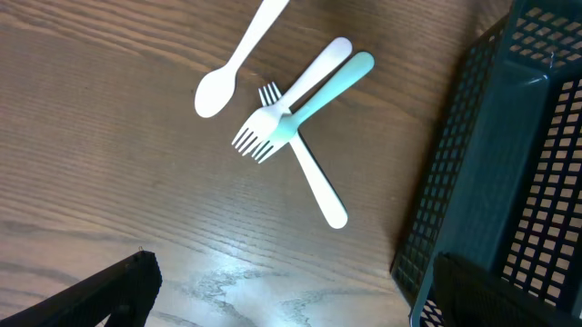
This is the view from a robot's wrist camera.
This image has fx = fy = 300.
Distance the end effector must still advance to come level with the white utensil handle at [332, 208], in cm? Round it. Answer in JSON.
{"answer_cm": 18}
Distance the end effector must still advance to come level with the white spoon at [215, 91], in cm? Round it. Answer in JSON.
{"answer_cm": 23}
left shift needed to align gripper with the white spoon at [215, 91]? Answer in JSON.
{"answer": true}
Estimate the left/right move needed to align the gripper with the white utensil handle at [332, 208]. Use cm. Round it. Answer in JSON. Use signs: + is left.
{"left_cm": -4}
